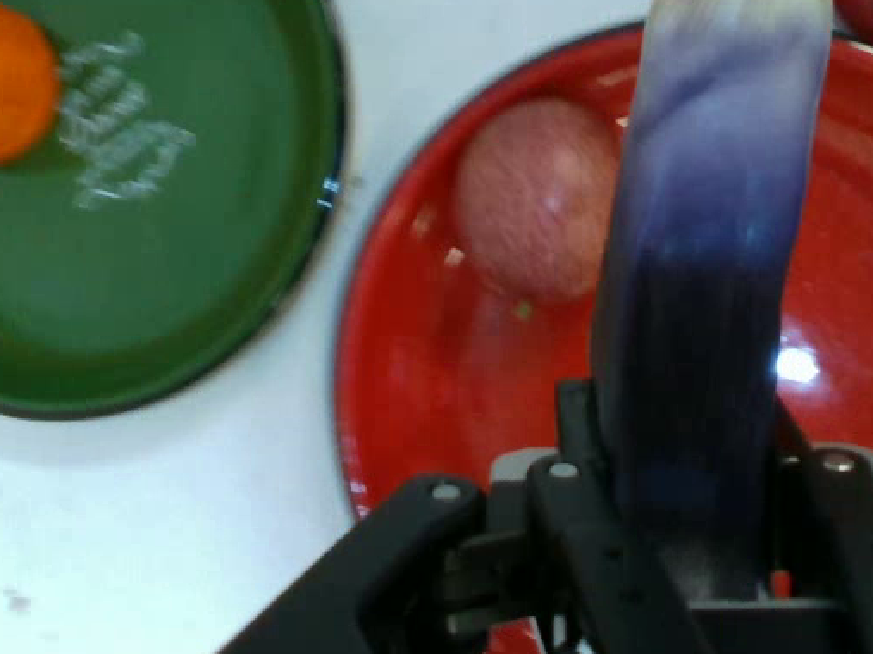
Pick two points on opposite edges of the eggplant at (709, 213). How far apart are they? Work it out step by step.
Real size ≈ 2.5 cm
Edges: (616, 202), (799, 224)
Size in the image = √((799 − 616)² + (224 − 202)²) = 184 px
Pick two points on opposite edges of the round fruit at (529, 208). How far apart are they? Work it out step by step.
Real size ≈ 7.0 cm
Edges: (515, 294), (549, 98)
Size in the image = √((549 − 515)² + (294 − 98)²) = 199 px
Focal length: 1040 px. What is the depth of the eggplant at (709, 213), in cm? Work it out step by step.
Depth = focal length × real size ÷ size in the image = 1040 × 2.5 ÷ 184 = 14.1 cm
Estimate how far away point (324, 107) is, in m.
0.375
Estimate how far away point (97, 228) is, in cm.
41.1
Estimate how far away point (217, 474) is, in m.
0.398
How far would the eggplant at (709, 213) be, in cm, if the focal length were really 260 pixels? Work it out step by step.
Depth = focal length × real size ÷ size in the image = 260 × 2.5 ÷ 184 = 3.5 cm
